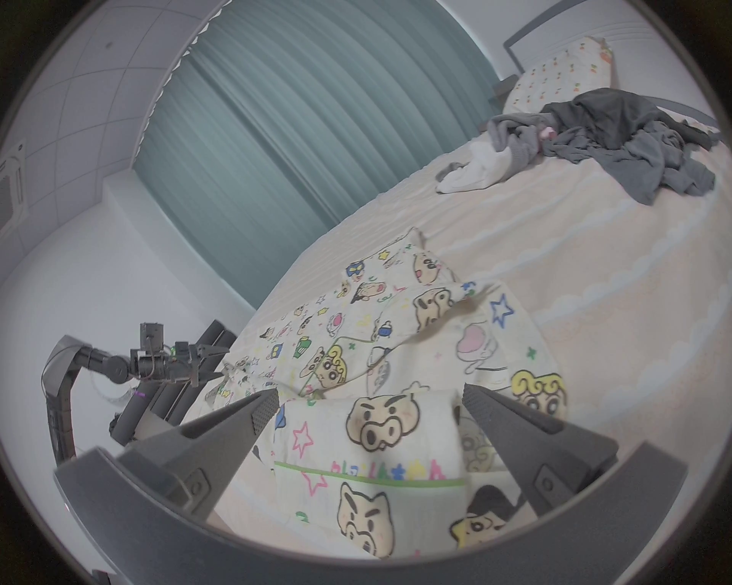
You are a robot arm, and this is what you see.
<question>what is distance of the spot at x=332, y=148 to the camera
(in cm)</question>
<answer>124.3 centimetres</answer>
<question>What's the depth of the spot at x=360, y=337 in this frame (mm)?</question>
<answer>229 millimetres</answer>
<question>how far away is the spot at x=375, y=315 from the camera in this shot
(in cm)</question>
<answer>24.3 centimetres</answer>
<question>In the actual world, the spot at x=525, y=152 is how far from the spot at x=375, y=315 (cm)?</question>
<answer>39.3 centimetres</answer>
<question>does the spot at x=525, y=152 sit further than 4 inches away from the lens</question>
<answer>yes</answer>
